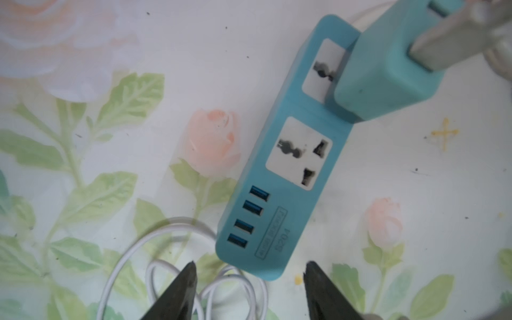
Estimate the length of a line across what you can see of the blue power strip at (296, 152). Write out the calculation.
Real size ≈ 15.7 cm
Edge pixels: (241, 268), (355, 29)
Size in the image = √((355 − 241)² + (268 − 29)²) = 265 px
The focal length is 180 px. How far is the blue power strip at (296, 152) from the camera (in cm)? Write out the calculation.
Distance from the camera = focal length × real size ÷ size in the image = 180 × 15.7 ÷ 265 = 10.7 cm
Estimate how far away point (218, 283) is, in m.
0.14
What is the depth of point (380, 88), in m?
0.07
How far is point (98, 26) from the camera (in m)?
0.12
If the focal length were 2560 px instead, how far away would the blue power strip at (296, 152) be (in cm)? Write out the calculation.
Distance from the camera = focal length × real size ÷ size in the image = 2560 × 15.7 ÷ 265 = 151.7 cm
